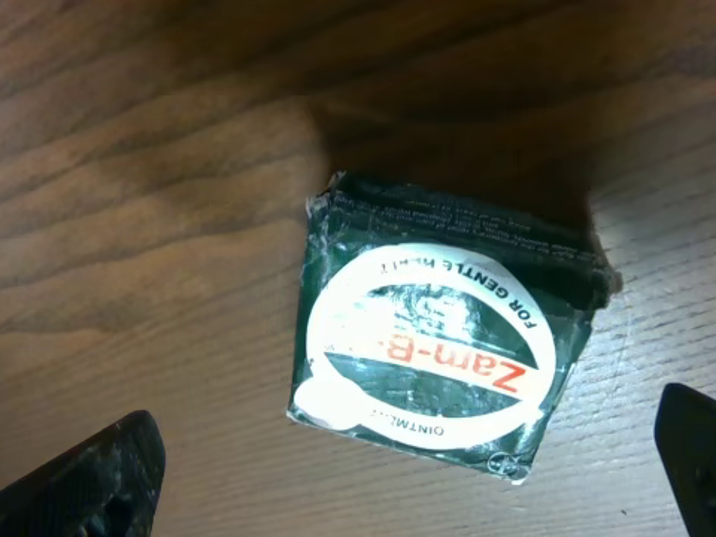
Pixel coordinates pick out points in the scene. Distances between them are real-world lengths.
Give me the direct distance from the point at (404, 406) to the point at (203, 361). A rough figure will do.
3 in
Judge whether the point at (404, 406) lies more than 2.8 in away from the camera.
Yes
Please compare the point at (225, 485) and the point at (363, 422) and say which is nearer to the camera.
The point at (363, 422)
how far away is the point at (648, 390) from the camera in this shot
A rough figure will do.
5 in
